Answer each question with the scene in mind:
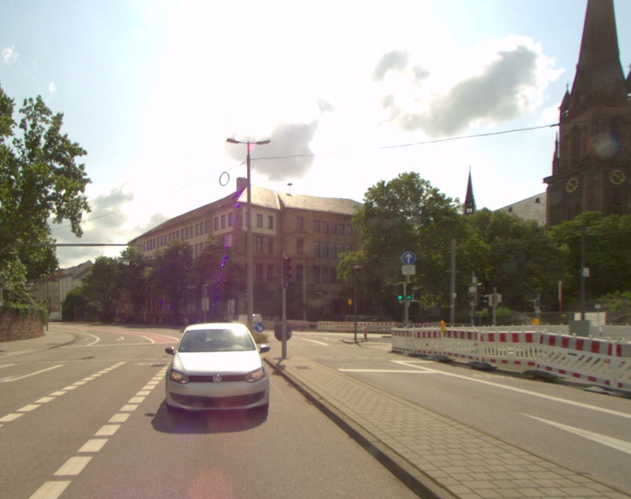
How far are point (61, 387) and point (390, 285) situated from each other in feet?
181

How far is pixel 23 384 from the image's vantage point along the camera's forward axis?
8.89 metres

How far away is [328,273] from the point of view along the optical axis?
249 feet

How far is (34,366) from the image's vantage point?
12.6 meters

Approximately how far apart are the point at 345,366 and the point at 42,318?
2832cm

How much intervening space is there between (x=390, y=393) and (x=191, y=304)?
228 ft

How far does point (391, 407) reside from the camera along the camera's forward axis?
682 cm

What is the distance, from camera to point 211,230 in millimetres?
70428

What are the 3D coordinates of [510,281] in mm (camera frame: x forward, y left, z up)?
(60458, -23539, -4722)

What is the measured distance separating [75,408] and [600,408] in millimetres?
9615

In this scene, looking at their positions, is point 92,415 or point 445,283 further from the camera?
point 445,283

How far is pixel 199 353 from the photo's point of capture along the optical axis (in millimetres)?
7834

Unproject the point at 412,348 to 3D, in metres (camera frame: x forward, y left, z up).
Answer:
(17.83, -3.74, -4.11)

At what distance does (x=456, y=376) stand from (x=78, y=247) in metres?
17.1

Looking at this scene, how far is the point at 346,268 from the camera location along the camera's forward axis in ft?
195

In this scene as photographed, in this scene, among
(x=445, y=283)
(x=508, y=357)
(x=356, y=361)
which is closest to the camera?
(x=356, y=361)

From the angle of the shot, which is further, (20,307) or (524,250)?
(524,250)

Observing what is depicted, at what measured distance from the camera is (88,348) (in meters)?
20.8

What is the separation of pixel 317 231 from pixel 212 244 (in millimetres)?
22408

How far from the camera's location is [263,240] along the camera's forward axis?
6931 cm

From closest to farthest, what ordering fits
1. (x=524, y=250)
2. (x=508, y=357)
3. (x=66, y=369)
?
(x=66, y=369) → (x=508, y=357) → (x=524, y=250)

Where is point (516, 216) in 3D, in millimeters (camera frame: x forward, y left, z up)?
(63566, -24724, 3561)

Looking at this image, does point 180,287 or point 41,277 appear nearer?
point 41,277
